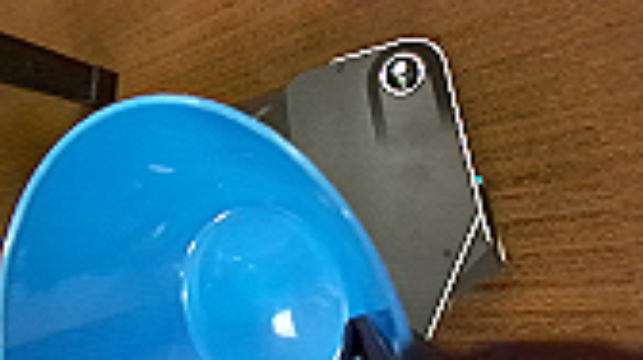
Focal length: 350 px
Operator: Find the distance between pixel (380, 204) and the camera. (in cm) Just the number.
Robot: 44.4
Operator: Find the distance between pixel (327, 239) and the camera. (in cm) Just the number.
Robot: 16.0
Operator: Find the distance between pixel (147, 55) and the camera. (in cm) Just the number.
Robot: 91.4
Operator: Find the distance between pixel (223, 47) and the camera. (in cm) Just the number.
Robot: 84.4
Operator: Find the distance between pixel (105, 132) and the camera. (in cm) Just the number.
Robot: 14.2
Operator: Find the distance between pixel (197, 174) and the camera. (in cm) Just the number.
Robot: 16.8
